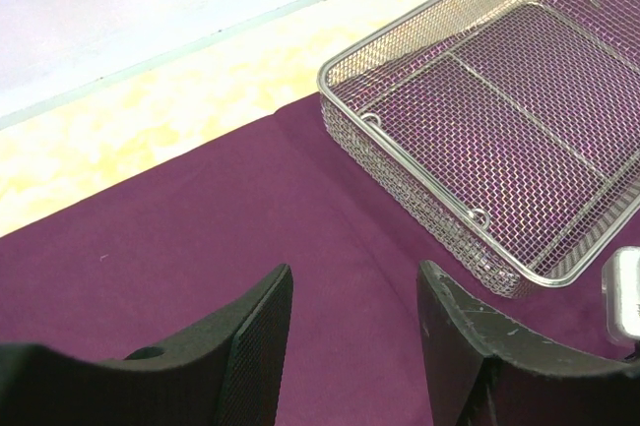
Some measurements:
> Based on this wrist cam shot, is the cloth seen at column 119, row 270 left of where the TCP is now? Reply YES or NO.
YES
